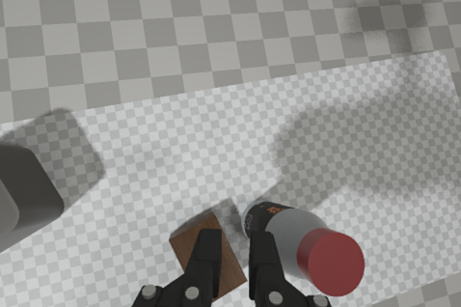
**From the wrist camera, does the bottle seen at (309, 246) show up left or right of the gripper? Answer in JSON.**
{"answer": "right"}

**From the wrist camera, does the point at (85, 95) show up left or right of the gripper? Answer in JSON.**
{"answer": "left"}

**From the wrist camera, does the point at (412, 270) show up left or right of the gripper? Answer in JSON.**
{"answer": "right"}

